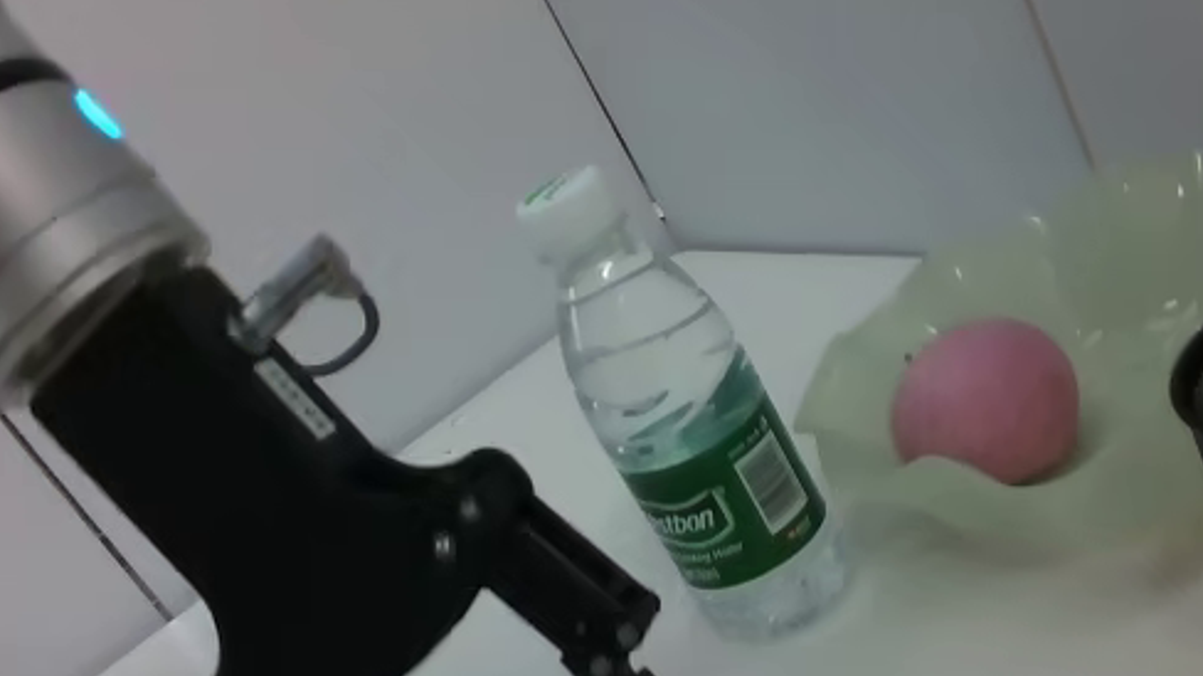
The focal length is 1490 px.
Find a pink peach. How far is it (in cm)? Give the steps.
Location: (984, 395)
Edge pixels: (901, 378), (1077, 417)
Apparent span = sqrt((1077 - 901)^2 + (417 - 378)^2) = 180 px
Physical span: about 6.2 cm
Distance from the camera = focal length * physical span / apparent span = 1490 * 6.2 / 180 = 51.3 cm
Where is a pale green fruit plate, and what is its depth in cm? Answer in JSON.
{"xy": [1145, 250], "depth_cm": 58.2}
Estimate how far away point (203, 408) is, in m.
0.332
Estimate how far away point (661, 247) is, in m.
0.996
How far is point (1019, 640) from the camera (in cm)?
47.9
